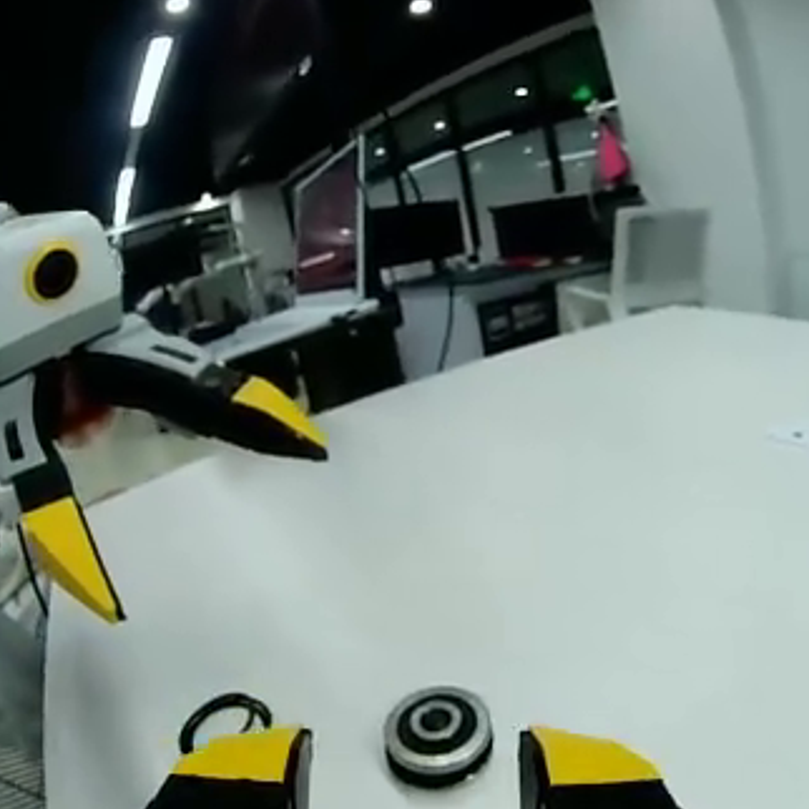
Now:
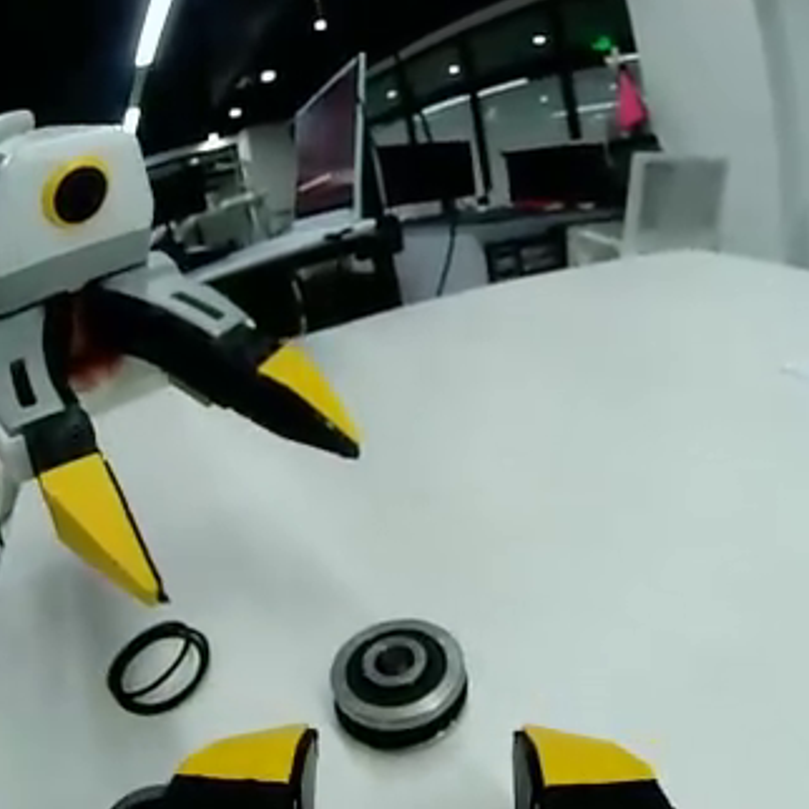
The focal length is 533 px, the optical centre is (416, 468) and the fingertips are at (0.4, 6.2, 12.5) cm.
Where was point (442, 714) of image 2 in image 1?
[472, 762]
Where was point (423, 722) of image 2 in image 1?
[456, 768]
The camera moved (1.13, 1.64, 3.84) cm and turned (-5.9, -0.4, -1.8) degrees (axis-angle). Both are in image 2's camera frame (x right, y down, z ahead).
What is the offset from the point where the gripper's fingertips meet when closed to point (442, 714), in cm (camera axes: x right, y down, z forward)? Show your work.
Same point in image 1: (472, 762)
Lens distortion: too large to triangulate
Estimated depth ≈ 14.2 cm
Right of the camera ≈ 0.7 cm
Down from the camera ≈ 7.1 cm
Offset = (right, down, depth) - fingertips = (0.7, 7.1, 14.2) - (0.4, 6.2, 12.5) = (0.3, 0.9, 1.7) cm
If I closed now, would that point be between the fingertips? no
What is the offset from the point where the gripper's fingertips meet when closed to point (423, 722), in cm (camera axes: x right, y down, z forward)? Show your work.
Same point in image 1: (456, 768)
Lens distortion: too large to triangulate
Estimated depth ≈ 14.0 cm
Right of the camera ≈ 0.2 cm
Down from the camera ≈ 7.3 cm
Offset = (right, down, depth) - fingertips = (0.2, 7.3, 14.0) - (0.4, 6.2, 12.5) = (-0.2, 1.1, 1.5) cm
If I closed now, would that point be between the fingertips? maybe
